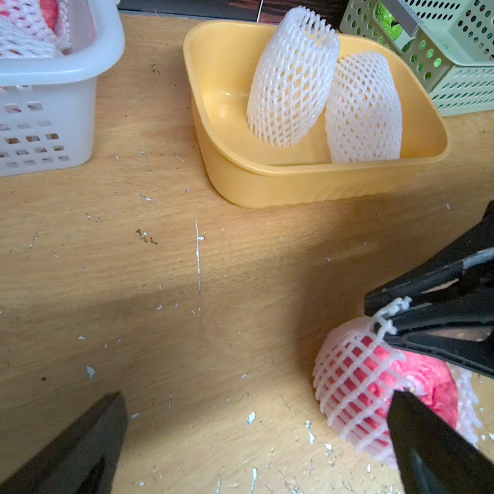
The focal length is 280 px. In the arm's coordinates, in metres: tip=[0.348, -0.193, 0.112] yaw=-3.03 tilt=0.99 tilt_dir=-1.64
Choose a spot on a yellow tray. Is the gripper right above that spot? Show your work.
Yellow tray: pixel (260, 173)
Where the gripper would land: (210, 409)
Offset right in the image ≈ 0.016 m
Offset up in the image ≈ 0.136 m
Image right, in the arm's axes = (cos(yaw), sin(yaw)) = (cos(-3.03), sin(-3.03)) = (-0.994, -0.111)
Image up, in the arm's axes = (-sin(yaw), cos(yaw)) = (0.111, -0.994)
Move = offset right × image right + offset up × image up = 0.016 × (-0.994, -0.111) + 0.136 × (0.111, -0.994) = (-0.001, -0.137) m
New position = tip + move = (0.348, -0.193) + (-0.001, -0.137) = (0.347, -0.330) m
Distance to move = √((-0.001)² + (-0.137)²) = 0.137 m
Lined up (within 0.02 m)? 0.137 ≥ 0.02, so no
